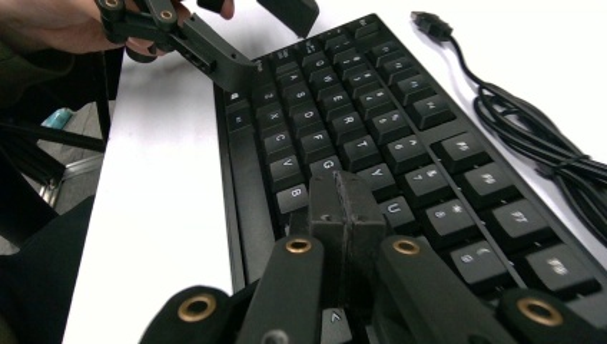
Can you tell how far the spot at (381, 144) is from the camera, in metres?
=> approx. 0.156 metres
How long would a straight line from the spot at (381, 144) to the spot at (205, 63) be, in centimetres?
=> approx. 11.1 centimetres
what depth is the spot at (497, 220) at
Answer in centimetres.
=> approx. 11.6 centimetres
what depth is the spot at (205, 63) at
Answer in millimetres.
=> approx. 181 millimetres
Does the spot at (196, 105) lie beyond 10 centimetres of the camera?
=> yes
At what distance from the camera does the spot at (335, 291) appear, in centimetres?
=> approx. 7.7 centimetres
